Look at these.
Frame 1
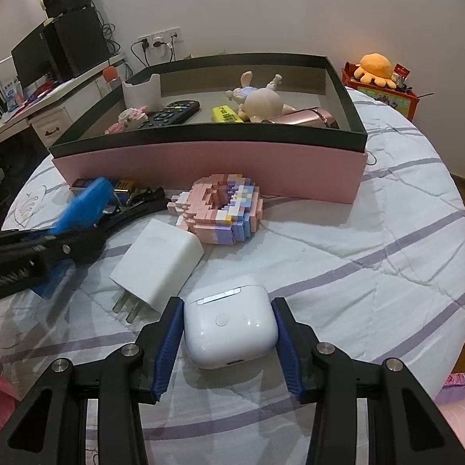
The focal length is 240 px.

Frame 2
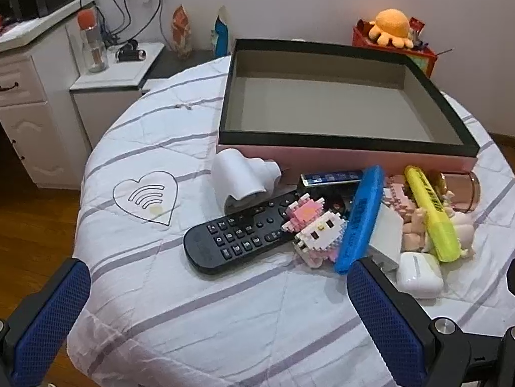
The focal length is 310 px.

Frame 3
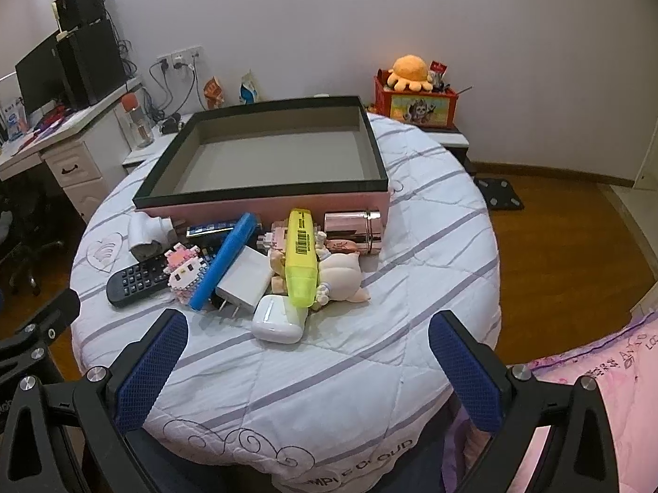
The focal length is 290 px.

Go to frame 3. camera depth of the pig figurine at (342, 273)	22.9 cm
